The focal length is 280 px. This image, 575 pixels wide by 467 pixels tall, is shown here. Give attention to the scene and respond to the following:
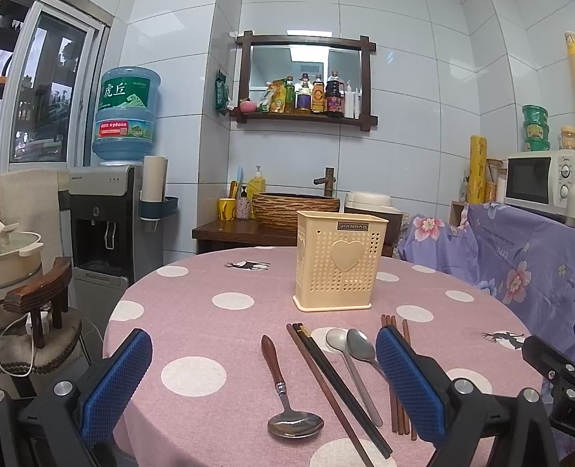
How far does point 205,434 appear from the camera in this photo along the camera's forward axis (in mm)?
180

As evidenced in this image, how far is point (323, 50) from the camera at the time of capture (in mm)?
1326

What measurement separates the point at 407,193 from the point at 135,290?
1400 millimetres

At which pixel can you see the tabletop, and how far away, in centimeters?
[190,308], 41.3 centimeters

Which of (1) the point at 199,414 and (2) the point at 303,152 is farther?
(2) the point at 303,152

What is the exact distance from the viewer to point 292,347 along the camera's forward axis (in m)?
0.333

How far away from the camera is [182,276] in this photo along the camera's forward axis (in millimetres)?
547

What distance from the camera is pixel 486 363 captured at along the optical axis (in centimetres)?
28.1

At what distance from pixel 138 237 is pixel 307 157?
92.8 cm

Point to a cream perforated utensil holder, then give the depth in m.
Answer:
(338, 260), 0.430 m

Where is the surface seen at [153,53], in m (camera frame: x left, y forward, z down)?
(0.609, 1.006, -0.869)

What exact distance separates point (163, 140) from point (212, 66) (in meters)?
0.404

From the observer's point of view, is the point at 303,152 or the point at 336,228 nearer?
the point at 336,228

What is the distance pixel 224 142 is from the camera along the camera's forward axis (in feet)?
4.556

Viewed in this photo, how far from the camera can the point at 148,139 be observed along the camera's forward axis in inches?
38.01

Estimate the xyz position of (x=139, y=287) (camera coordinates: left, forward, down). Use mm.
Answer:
(277, 464, 100)

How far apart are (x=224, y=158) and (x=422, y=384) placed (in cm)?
145.8

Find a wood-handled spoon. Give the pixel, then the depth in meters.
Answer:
[295,424], 0.184 meters

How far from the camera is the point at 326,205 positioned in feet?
3.593

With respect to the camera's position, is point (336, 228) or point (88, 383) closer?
point (88, 383)
